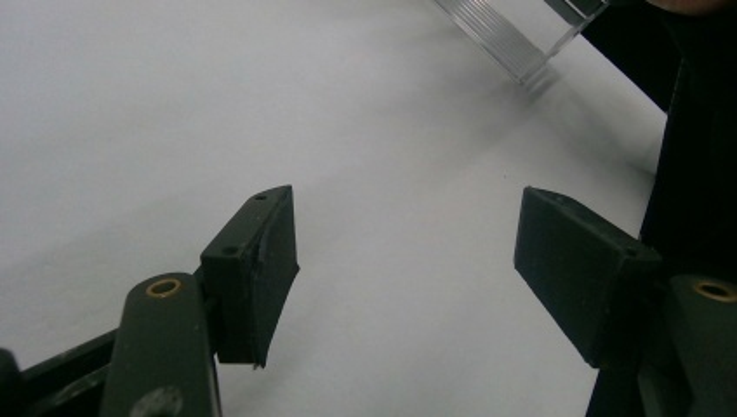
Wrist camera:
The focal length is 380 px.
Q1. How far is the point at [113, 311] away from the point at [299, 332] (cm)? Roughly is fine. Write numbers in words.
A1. Seven centimetres

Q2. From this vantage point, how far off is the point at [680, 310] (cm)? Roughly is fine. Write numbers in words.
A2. Six centimetres

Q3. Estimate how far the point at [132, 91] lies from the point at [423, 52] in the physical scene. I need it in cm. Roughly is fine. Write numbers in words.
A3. Twenty-one centimetres

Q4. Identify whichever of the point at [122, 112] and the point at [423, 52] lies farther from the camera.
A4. The point at [423, 52]

